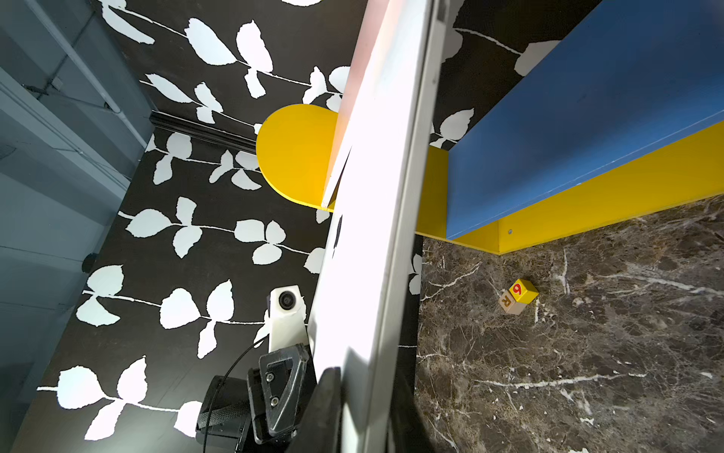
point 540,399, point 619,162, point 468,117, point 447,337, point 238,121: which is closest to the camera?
point 619,162

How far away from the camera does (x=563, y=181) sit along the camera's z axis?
30.7 cm

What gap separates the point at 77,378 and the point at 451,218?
0.934m

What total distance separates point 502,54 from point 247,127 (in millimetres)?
692

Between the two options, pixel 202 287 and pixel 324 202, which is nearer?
pixel 324 202

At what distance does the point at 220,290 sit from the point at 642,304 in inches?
34.18

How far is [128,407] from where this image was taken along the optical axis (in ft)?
2.018

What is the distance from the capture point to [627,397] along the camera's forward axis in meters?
0.316

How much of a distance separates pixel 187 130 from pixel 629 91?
1.005m

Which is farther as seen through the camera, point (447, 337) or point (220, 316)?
point (220, 316)

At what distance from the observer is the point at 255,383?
26.4 cm

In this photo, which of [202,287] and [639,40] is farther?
[202,287]

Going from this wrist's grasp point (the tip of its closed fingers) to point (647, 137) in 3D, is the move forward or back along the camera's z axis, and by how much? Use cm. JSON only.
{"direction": "forward", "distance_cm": 14.2}

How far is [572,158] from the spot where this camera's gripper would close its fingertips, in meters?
0.353

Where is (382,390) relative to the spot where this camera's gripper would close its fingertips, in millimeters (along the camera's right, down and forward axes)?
(6, -9, -23)

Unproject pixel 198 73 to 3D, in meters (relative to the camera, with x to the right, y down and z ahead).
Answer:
(-0.399, -0.369, 0.630)

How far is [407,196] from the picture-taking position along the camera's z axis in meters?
0.079

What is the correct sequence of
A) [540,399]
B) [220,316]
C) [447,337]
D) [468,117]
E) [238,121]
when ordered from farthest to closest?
1. [238,121]
2. [220,316]
3. [447,337]
4. [468,117]
5. [540,399]

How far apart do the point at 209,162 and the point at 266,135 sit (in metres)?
0.471

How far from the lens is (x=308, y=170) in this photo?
0.472 metres

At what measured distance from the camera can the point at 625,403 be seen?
316 mm

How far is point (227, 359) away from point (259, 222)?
0.374m

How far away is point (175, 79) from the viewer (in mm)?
660

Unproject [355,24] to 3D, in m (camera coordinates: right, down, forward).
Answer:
(-0.005, -0.358, 0.469)

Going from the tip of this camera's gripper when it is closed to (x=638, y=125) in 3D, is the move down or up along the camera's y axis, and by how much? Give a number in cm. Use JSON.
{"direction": "up", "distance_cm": 14.7}

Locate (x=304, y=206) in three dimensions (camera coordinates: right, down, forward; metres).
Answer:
(-0.185, -0.084, 0.864)

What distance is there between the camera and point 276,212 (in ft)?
2.738
